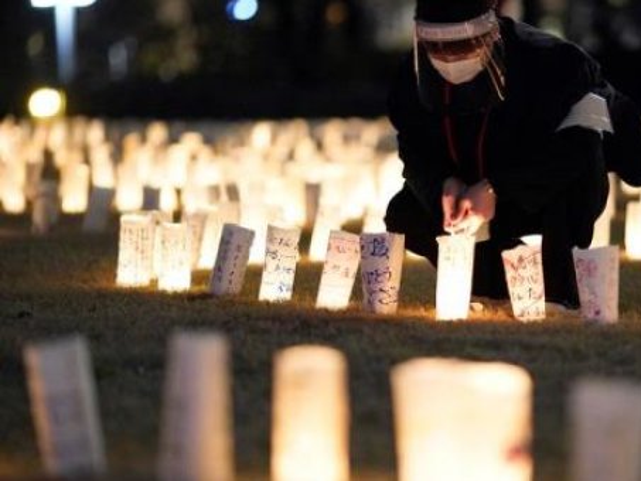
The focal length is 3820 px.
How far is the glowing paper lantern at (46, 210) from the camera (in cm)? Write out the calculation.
Edges: (46, 179), (44, 234)
True span ≈ 30.8 cm
Span in pixels = √((46 - 44)² + (234 - 179)²) = 55 px
Distance = focal length · true span / span in pixels = 3820 · 30.8 / 55 = 2139.2 cm
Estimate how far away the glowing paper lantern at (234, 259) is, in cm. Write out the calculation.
Edges: (239, 225), (223, 296)
True span ≈ 29.0 cm
Span in pixels = √((239 - 223)² + (296 - 225)²) = 73 px
Distance = focal length · true span / span in pixels = 3820 · 29.0 / 73 = 1517.5 cm
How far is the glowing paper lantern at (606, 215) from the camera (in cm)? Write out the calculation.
Edges: (613, 174), (599, 247)
True span ≈ 37.1 cm
Span in pixels = √((613 - 599)² + (247 - 174)²) = 74 px
Distance = focal length · true span / span in pixels = 3820 · 37.1 / 74 = 1915.2 cm
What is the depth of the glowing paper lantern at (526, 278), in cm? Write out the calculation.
Edges: (520, 244), (528, 321)
True span ≈ 28.5 cm
Span in pixels = √((528 - 520)² + (321 - 244)²) = 77 px
Distance = focal length · true span / span in pixels = 3820 · 28.5 / 77 = 1413.9 cm
